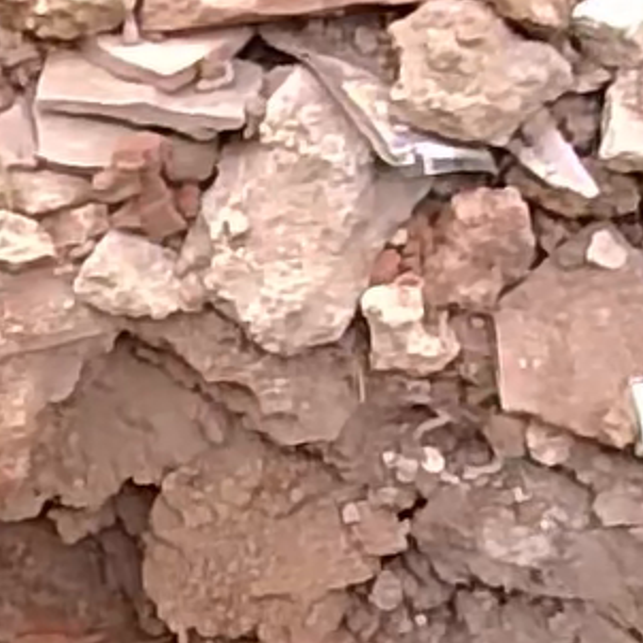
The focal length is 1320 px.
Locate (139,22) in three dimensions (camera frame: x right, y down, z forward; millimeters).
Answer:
(-65, -107, 470)

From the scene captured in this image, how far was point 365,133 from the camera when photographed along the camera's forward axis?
0.441 m

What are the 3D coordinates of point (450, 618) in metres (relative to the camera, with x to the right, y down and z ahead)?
(0.057, 0.132, 0.592)

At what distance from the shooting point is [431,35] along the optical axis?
437 mm

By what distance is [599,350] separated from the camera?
0.480 m

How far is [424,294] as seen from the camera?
0.460m

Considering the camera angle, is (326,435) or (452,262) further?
(326,435)

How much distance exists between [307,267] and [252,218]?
27mm

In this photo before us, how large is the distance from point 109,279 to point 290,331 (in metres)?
0.068

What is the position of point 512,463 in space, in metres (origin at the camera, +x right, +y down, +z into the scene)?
(0.076, 0.057, 0.532)

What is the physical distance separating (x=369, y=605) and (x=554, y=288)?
7.15 inches

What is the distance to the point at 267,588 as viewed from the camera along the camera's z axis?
0.567 metres

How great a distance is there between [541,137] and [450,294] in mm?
65

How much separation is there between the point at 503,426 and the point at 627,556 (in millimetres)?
76

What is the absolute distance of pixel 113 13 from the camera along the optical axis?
18.24 inches

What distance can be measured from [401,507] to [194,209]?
149 mm

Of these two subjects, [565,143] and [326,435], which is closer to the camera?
[565,143]

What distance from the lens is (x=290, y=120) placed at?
0.457m

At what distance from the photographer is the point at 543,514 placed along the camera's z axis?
0.534m

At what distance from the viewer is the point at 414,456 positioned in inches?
20.78
